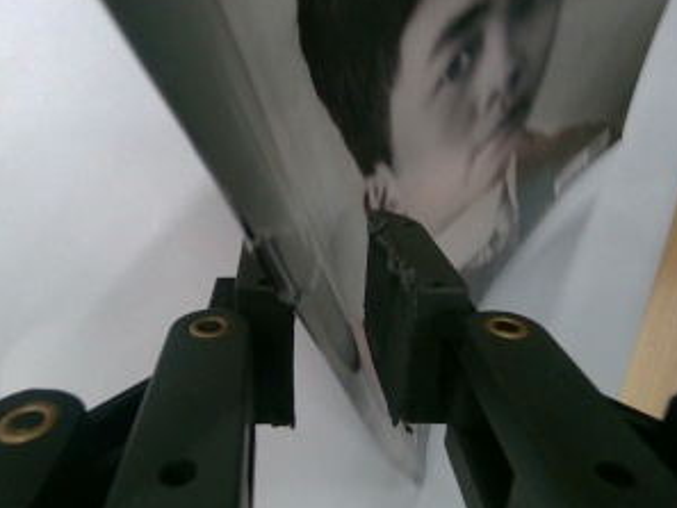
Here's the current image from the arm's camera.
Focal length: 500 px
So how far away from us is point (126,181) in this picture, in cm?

27.9

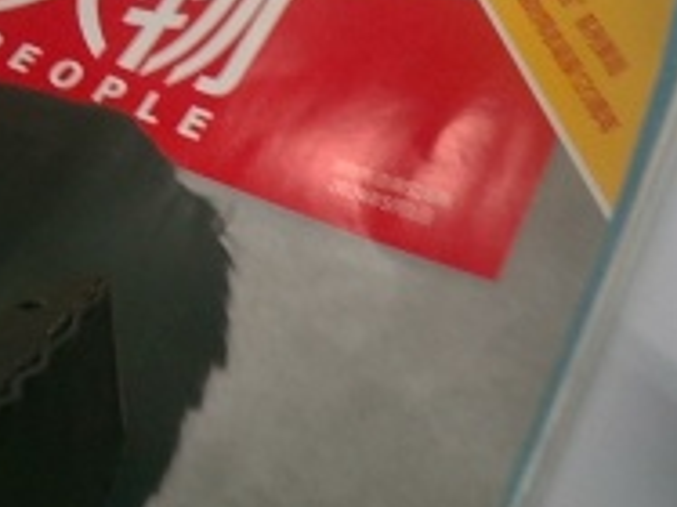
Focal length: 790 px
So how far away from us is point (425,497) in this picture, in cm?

10.6

